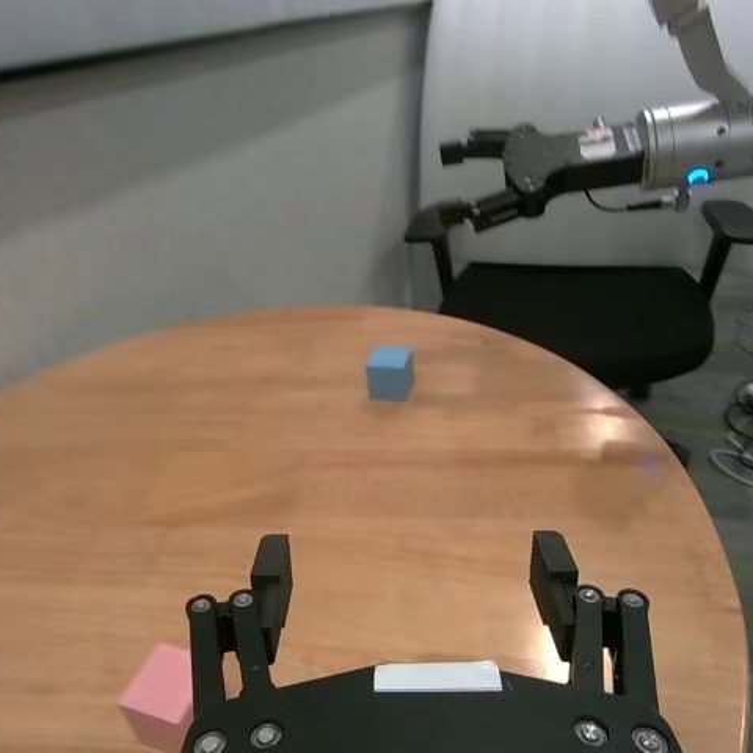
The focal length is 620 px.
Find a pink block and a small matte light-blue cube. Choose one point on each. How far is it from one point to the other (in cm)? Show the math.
Pink block: at (154, 705), depth ≈ 24.9 cm
Small matte light-blue cube: at (391, 361), depth ≈ 46.1 cm
Offset in the image plane ≈ 18.0 cm
Depth offset = 46.1 − 24.9 = 21.2 cm
Distance = √(offset in the image plane² + depth offset²) = √(18.0² + 21.2²) = 27.8 cm
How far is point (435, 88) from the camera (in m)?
1.336
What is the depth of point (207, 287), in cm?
83.1
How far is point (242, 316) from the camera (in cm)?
63.1
